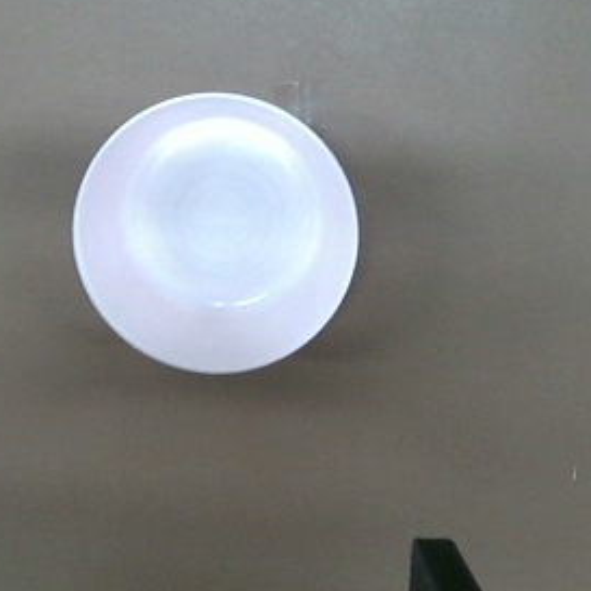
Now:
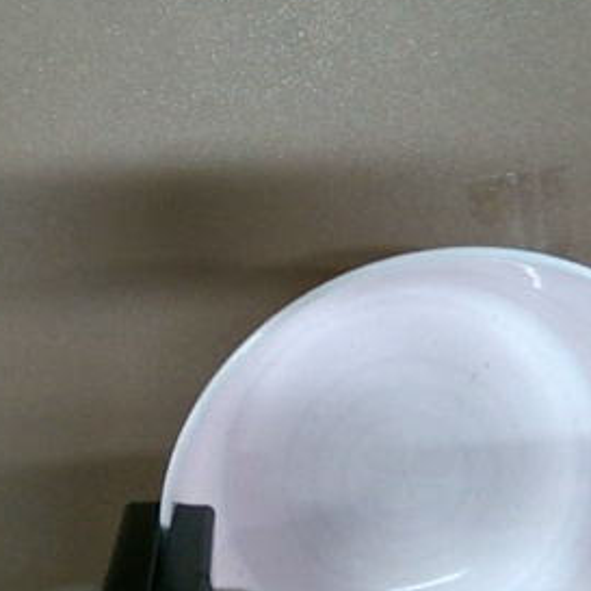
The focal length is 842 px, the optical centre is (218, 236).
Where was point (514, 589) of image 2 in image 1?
[276, 291]
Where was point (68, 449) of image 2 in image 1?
[63, 199]
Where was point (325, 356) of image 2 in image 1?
[194, 163]
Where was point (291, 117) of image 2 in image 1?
[188, 42]
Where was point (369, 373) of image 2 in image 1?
[215, 174]
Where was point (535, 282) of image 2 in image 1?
[283, 129]
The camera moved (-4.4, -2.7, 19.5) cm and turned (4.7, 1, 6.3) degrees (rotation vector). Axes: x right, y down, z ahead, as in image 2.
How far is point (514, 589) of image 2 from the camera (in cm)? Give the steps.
Same point in image 1: (276, 291)
Lens distortion: small
Corrected for the turn = (276, 291) rotated by (-4.7, -1, -6.3) degrees = (271, 355)
Disparity in x = 271 − 514 = -243 px
Pixels from centre = 271 − 218 = 53 px
Depth = (focal length × move right − pixels from centre × move ahead) / disparity = (842 × (-4.4) − 53 × 19.5) / (-243) = (-3704.8 − 1033.5) / (-243) = -4738.3 / (-243) = 19.5 cm
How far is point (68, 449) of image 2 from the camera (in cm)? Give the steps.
Same point in image 1: (63, 199)
Lens distortion: small
Corrected for the turn = (63, 199) rotated by (-4.7, -1, -6.3) degrees = (48, 286)
Disparity in y = 286 − 449 = -163 px
Pixels from centre = 286 − 236 = 50 px
Depth = (focal length × move down − pixels from centre × move ahead) / disparity = (842 × (-2.7) − 50 × 19.5) / (-163) = (-2273.4 − 975) / (-163) = -3248.4 / (-163) = 19.9 cm
